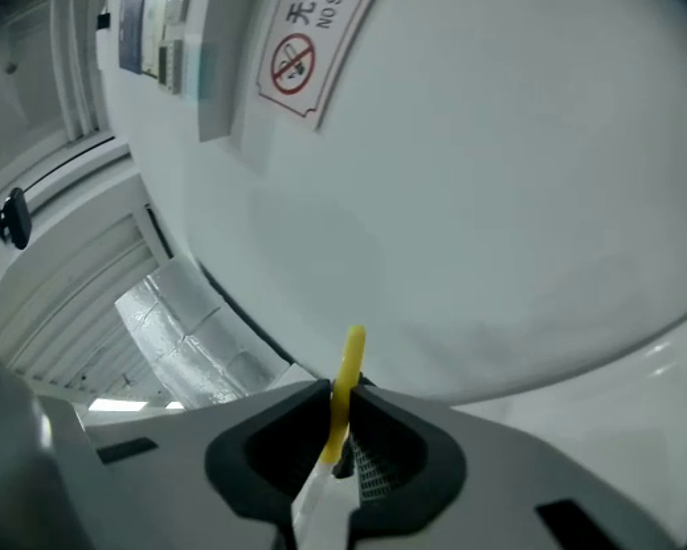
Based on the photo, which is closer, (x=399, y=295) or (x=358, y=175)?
(x=358, y=175)

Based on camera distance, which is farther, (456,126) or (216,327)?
(216,327)

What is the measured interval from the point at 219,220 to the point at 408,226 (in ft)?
1.45

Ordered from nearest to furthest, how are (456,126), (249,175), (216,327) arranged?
(456,126) → (249,175) → (216,327)

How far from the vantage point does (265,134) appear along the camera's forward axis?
22.0cm

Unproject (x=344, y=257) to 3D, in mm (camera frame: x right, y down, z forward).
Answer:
(2, -23, 253)

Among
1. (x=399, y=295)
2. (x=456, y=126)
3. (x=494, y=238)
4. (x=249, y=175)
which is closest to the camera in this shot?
(x=456, y=126)

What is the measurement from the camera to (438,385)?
273 mm

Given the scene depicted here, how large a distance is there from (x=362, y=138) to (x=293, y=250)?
0.20 metres

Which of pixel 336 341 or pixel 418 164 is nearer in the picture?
pixel 418 164

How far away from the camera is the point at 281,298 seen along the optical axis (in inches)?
17.16

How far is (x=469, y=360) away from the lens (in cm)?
21.3

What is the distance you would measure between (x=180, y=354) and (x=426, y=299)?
2.508 feet

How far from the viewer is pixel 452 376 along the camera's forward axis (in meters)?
0.24

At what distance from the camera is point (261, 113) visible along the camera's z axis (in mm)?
204

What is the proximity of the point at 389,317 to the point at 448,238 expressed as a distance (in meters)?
0.14

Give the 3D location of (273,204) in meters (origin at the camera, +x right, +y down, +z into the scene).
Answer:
(-0.104, -0.106, 0.283)

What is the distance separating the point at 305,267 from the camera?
318mm

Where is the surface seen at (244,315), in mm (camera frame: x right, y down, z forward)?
(-395, 157, 734)

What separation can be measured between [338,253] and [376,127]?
0.490 feet

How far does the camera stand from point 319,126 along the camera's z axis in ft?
0.58

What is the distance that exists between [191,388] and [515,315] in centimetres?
81.1

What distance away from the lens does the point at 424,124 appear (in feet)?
0.42
